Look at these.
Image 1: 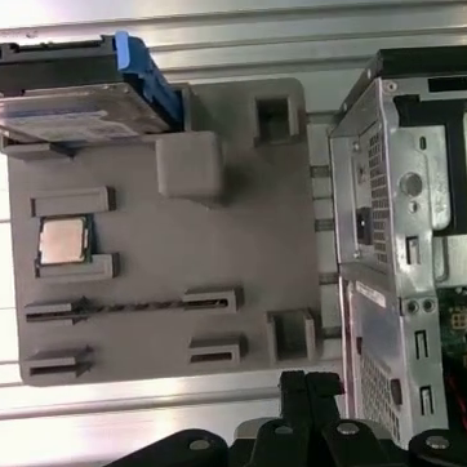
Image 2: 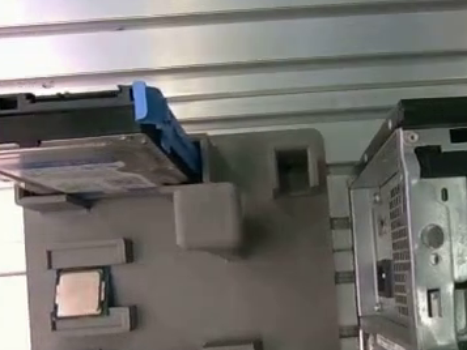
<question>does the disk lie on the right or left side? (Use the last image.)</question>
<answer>left</answer>
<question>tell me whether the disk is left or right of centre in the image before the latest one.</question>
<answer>left</answer>
